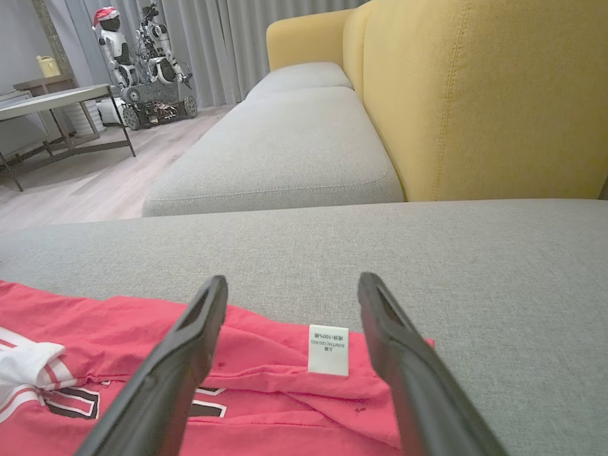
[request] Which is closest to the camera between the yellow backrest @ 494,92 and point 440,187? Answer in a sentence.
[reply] Of the yellow backrest @ 494,92 and point 440,187, the shallower in depth is the yellow backrest @ 494,92.
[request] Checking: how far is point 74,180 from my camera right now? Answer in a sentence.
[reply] Point 74,180 is at a depth of 197 cm.
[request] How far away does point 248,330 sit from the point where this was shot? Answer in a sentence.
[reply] Looking through the camera, point 248,330 is about 25 cm away.
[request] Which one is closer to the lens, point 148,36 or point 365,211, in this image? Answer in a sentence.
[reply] Between point 148,36 and point 365,211, the one that comes first in depth is point 365,211.
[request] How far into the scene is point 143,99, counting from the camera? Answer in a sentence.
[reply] The camera is separated from point 143,99 by 311 cm.
